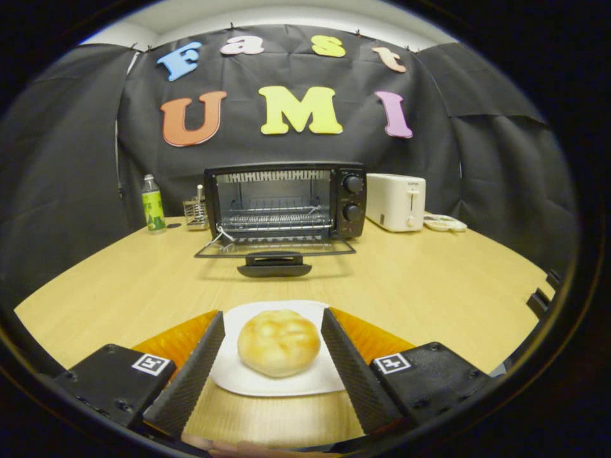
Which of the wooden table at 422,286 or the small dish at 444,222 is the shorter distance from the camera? wooden table
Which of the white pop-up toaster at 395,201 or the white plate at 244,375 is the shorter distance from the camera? white plate
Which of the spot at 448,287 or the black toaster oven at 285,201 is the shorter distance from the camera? spot at 448,287
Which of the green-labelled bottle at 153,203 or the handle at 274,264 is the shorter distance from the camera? handle
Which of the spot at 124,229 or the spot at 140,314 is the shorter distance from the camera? spot at 140,314
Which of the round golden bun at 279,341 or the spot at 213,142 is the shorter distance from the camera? round golden bun at 279,341
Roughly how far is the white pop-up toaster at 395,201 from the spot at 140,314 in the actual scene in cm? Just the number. 58.1
